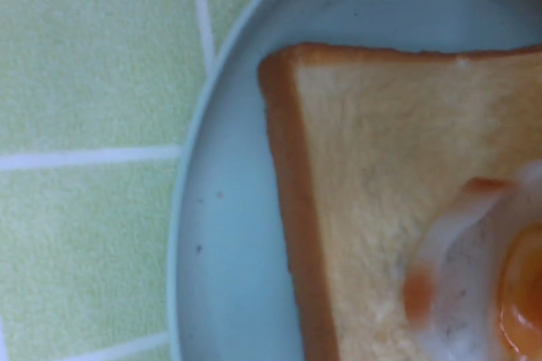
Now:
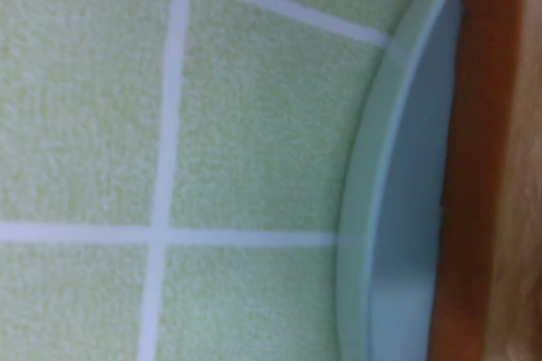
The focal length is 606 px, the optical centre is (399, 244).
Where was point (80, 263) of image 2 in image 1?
out of view
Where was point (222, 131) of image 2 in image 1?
[39, 279]
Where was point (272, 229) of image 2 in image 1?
[113, 343]
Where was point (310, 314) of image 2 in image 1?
out of view
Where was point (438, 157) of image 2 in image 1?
[272, 233]
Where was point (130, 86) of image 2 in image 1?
out of view
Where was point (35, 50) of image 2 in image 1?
out of view
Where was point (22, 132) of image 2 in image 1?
out of view
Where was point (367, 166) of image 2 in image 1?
[186, 270]
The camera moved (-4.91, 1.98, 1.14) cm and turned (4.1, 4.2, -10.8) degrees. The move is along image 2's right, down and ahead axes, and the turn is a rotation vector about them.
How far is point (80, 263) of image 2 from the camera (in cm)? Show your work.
In image 1: out of view, so can't triangulate
Estimated depth ≈ 8.9 cm
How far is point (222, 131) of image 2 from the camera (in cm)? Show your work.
In image 1: (39, 279)
Lens distortion: small
With the camera's turn undone = (39, 279) rotated by (-4.1, -4.2, 10.8) degrees = (-29, 249)
Disparity in x = -29 - 222 = -251 px
Pixels from centre = -29 - 399 = -428 px
Depth = (focal length · move right - pixels from centre · move ahead) / disparity = (606 · (-4.91) - (-428) · 1.14) / (-251) = (-2975.46 - (-487.92)) / (-251) = -2487.54 / (-251) = 9.9 cm
